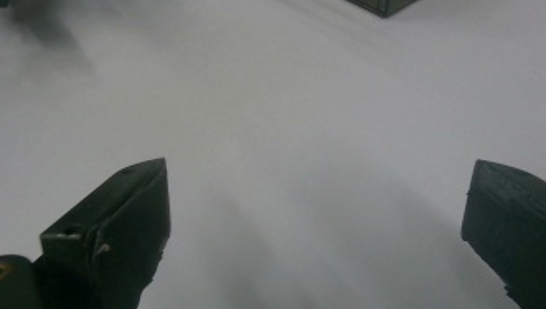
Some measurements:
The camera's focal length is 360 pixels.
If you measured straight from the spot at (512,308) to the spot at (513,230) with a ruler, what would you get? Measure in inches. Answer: 3.1 in.
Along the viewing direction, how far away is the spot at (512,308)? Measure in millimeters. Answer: 129 mm.
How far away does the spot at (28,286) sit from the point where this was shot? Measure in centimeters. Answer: 5.6 cm.
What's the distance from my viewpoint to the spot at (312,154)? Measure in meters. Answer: 0.182 m.
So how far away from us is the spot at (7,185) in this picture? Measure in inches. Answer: 7.3 in.
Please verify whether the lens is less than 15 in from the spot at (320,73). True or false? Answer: True.
